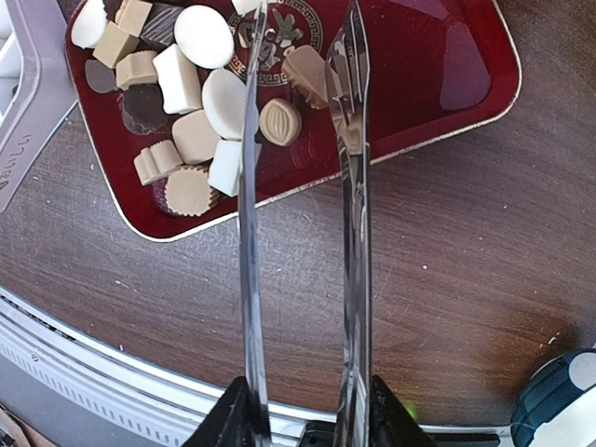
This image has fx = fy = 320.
Let me know whether the surface at (425, 238) is farther from the camera than 10 cm. Write 1 for yes and 0 for no.
Answer:
1
How far from the camera would you say the surface at (155, 85) is? Give it in cm.
Answer:
14.9
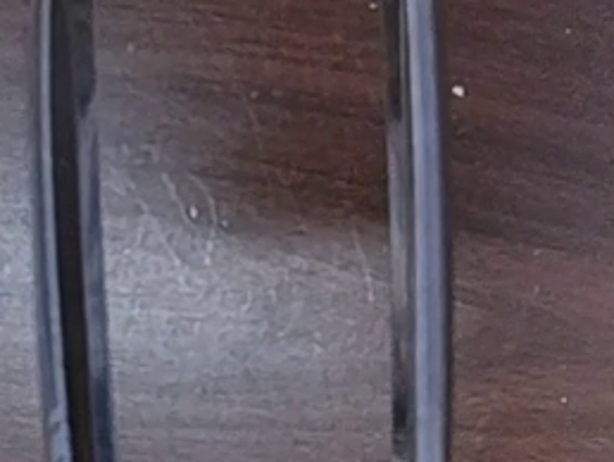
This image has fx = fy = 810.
Let me know whether the surface at (248, 320) is farther from the camera than 40 cm. Write 1 for yes and 0 for no.
Answer:
0
How far from the camera would you say the surface at (129, 205) is? Give it in cm.
Answer:
17.0
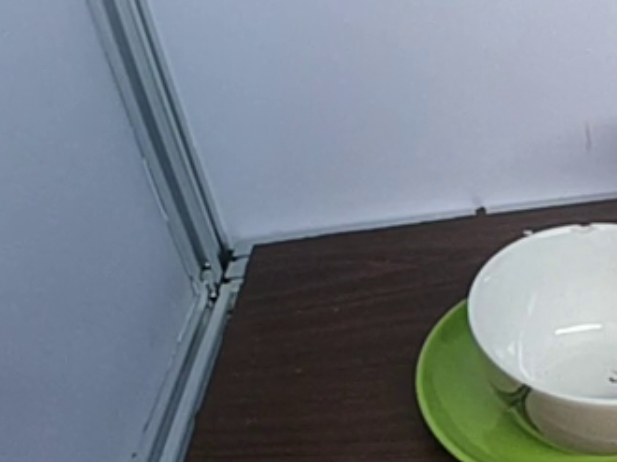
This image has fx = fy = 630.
Let me know whether the surface at (245, 223) is farther from the camera than 100 cm. Write 1 for yes and 0 for no.
Answer:
0
How far from the camera would you say the surface at (343, 376) is? Give it in cm.
Answer:
33.9
